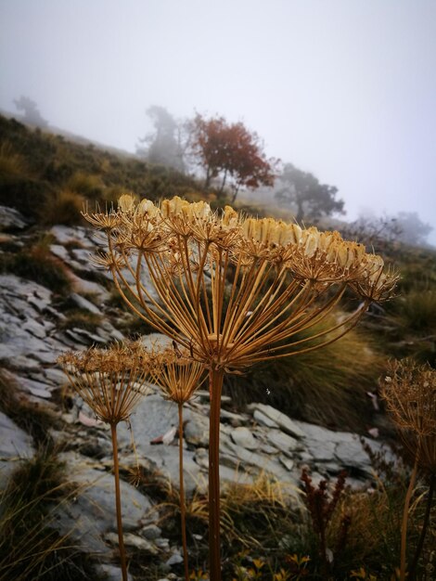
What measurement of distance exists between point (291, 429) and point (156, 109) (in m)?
82.3

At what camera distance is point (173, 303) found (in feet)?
4.54

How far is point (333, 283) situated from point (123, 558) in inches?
57.0

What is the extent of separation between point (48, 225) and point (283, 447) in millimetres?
7791

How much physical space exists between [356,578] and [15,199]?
10357 mm

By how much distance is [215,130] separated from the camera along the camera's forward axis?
23500mm

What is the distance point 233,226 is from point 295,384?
15.2 ft

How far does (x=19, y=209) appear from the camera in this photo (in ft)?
28.1

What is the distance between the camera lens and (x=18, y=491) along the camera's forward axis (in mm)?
2139

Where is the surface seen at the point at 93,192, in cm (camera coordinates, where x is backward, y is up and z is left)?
(-1061, 333, 424)

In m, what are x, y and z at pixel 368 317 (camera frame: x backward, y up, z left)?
(-9.04, -0.79, -4.37)

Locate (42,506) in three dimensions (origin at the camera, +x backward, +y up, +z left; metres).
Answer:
(-2.21, -1.53, 1.24)

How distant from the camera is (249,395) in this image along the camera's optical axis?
16.0ft

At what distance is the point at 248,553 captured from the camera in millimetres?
2311

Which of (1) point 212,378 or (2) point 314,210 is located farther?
(2) point 314,210

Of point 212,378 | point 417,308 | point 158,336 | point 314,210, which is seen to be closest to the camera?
point 212,378

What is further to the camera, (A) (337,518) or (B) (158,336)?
(B) (158,336)

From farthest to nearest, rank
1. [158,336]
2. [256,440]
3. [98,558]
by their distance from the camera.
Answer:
[158,336]
[256,440]
[98,558]

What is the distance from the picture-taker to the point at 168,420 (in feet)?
11.6

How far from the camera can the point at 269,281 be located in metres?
7.63

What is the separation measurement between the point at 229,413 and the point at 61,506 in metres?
2.37

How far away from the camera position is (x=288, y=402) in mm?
5066

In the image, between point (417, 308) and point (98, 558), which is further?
point (417, 308)
